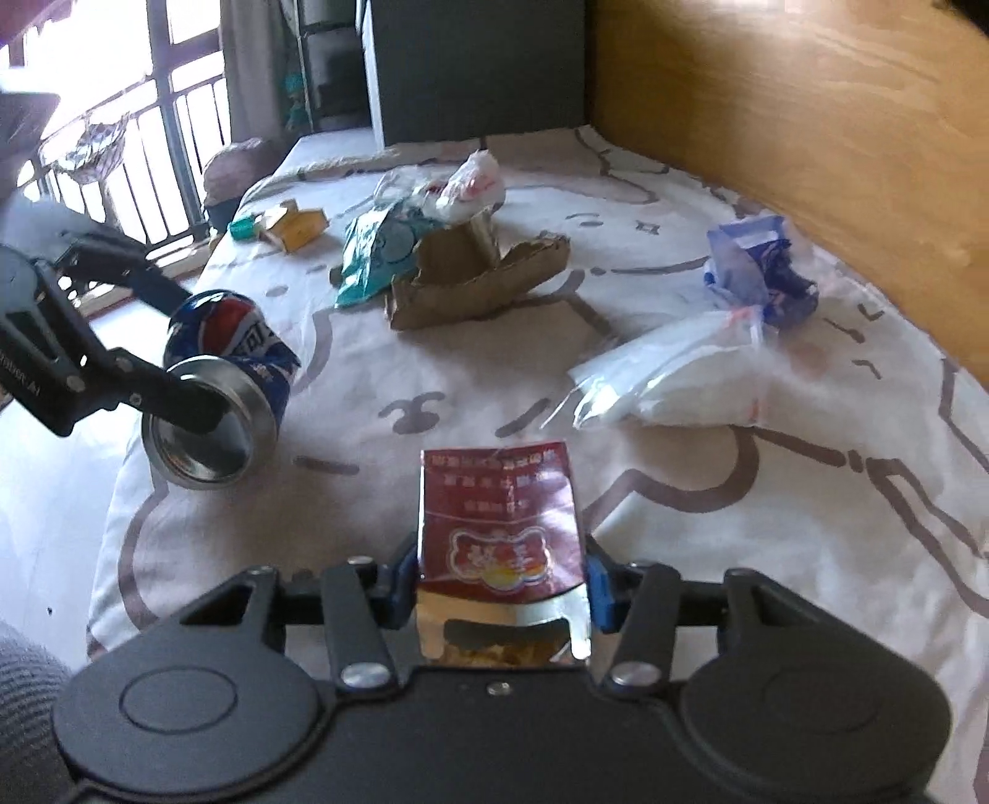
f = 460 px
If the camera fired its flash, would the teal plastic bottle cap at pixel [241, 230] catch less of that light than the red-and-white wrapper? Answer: yes
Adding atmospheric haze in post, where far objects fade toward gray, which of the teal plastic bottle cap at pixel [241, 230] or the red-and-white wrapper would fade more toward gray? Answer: the teal plastic bottle cap
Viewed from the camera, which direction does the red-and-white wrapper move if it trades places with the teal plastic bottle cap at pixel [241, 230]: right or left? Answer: left
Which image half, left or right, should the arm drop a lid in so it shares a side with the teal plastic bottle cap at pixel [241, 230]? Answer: left
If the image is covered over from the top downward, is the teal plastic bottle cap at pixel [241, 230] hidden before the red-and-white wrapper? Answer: yes
